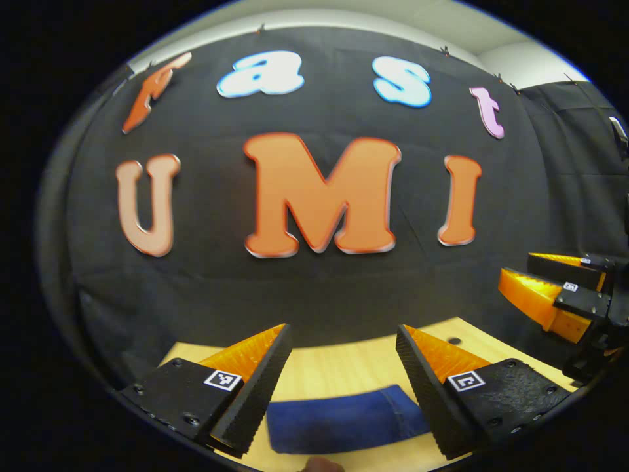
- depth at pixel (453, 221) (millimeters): 524
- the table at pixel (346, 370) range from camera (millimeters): 520
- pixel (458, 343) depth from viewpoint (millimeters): 467
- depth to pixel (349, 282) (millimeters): 564
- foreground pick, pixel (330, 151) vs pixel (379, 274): pixel (330, 151)
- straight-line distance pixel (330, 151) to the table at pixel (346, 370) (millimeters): 715
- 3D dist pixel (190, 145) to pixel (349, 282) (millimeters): 630
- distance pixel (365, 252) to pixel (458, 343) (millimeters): 474
